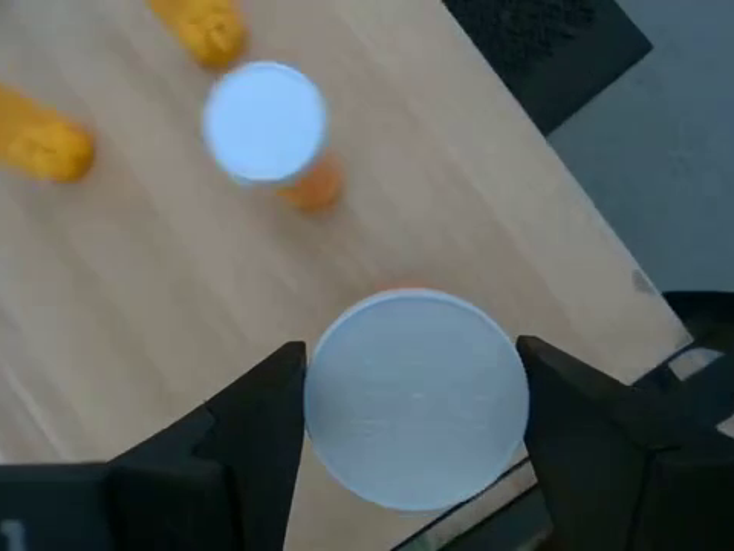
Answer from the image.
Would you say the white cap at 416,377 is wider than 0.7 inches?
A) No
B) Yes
B) Yes
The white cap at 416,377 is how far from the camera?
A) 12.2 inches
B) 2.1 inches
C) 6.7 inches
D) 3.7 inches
D) 3.7 inches
